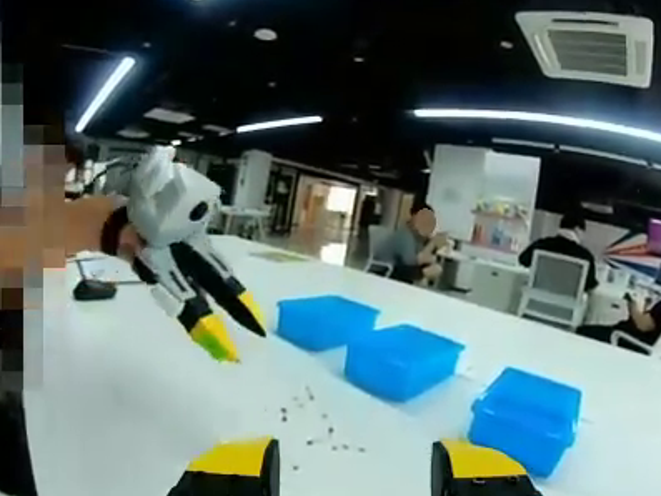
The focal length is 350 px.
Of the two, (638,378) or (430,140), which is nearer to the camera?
(638,378)

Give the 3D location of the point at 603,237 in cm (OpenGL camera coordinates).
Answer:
(359.7, 24.3, -366.7)

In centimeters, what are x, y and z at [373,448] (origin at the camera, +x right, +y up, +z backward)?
(4.0, -18.9, -29.4)

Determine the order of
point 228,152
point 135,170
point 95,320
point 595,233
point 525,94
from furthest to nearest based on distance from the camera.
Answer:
point 228,152 → point 595,233 → point 525,94 → point 95,320 → point 135,170

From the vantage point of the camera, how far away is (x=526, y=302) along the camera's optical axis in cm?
203.0

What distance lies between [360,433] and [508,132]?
436.8cm

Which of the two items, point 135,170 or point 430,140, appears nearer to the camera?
point 135,170

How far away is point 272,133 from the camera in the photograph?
4.68m

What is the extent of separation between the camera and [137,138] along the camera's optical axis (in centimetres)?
483.2

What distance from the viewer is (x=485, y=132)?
3926 millimetres

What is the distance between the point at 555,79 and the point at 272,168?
141.56 inches

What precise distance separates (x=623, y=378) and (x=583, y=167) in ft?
14.88

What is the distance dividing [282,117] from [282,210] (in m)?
1.28

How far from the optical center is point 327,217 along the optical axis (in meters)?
4.55

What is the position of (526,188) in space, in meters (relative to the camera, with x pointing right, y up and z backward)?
(2.250, 0.734, -3.604)

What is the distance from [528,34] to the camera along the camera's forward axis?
5.568 feet

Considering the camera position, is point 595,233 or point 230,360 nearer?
point 230,360

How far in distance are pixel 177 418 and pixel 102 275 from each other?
0.59m

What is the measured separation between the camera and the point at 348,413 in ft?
1.17

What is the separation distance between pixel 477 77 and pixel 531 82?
516 millimetres

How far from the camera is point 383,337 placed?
505 mm

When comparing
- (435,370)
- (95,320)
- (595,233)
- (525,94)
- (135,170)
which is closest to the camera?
(135,170)

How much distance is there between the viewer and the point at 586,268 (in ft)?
5.78
